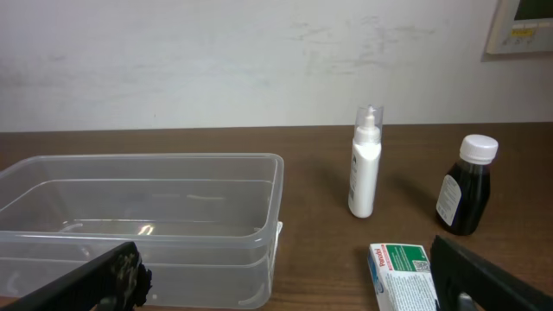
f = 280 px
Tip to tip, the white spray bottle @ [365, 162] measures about 13.8cm.
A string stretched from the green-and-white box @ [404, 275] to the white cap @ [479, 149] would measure 14.5cm.
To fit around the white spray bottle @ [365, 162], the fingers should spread 2.9cm.
